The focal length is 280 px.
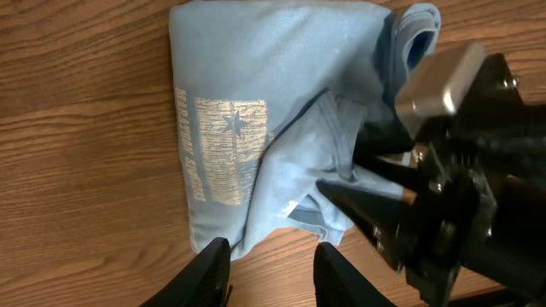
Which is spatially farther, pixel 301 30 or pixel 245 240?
pixel 245 240

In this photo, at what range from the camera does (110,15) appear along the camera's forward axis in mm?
205

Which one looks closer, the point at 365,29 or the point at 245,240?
the point at 365,29

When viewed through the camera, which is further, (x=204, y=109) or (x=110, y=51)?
(x=110, y=51)

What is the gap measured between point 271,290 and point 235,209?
0.17 meters

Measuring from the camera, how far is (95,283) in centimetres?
31.0

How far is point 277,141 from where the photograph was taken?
213 millimetres

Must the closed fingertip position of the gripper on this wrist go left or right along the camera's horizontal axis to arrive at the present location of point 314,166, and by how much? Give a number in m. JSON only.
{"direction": "right", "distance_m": 0.033}

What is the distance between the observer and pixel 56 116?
0.757ft

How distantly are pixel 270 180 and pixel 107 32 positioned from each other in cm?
16.8

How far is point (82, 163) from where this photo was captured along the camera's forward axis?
25.0 centimetres

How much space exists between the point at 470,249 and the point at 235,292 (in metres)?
0.28

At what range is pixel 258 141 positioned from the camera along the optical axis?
0.689 ft

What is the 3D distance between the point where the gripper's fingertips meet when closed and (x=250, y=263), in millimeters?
249

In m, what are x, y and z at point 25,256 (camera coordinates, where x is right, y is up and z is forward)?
(-0.258, -0.106, 0.284)

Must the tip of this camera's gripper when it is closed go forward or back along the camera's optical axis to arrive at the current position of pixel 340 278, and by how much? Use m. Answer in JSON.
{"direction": "back", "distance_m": 0.030}

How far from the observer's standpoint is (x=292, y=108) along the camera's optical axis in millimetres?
209

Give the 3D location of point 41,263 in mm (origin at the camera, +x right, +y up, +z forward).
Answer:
(-246, -115, 290)

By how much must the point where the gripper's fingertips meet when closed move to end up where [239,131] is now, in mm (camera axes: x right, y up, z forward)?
(-25, 50, 109)

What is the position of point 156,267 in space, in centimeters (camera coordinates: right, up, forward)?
(-13.2, -12.8, 31.0)

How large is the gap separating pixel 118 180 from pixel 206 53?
0.16 m

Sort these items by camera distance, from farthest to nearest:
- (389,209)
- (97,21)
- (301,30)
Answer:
(97,21)
(301,30)
(389,209)

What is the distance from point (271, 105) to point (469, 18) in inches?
7.54

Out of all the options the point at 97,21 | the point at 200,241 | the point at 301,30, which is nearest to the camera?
the point at 301,30

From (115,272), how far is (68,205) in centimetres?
9.4

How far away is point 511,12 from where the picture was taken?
0.781ft

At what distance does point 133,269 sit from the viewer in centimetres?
30.8
